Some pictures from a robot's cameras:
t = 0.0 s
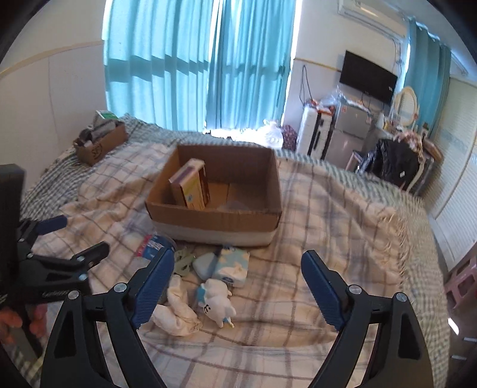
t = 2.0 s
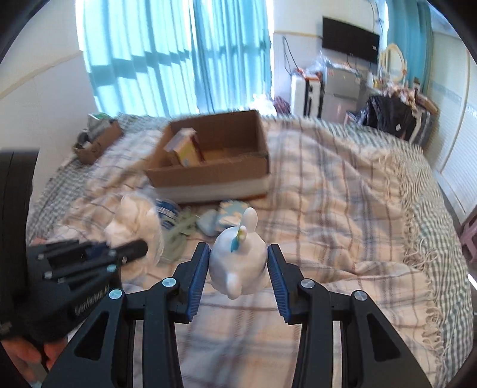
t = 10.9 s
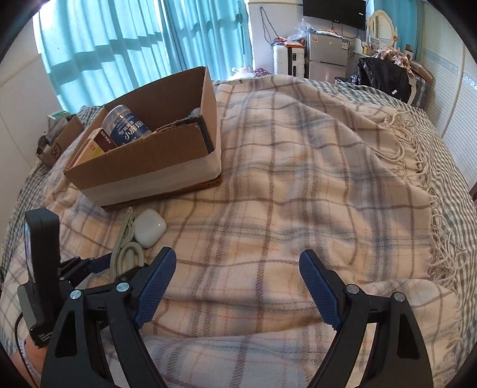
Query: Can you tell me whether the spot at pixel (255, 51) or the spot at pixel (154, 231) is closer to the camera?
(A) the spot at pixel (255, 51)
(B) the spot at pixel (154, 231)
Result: (B)
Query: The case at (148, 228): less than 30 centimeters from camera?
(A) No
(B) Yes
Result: (B)
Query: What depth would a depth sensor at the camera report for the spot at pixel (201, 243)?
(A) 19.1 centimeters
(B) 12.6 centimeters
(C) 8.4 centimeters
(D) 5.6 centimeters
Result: (A)
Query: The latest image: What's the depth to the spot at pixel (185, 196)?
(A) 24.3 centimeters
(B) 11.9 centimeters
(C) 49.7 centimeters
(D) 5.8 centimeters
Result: (A)
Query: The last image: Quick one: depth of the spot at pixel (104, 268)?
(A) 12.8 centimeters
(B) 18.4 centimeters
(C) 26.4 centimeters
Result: (B)
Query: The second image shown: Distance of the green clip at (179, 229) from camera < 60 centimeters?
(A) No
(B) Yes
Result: (B)
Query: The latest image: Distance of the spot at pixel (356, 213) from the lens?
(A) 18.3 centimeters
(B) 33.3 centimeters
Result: (A)
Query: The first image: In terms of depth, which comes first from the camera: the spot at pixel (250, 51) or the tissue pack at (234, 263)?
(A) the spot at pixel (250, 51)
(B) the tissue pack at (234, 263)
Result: (B)
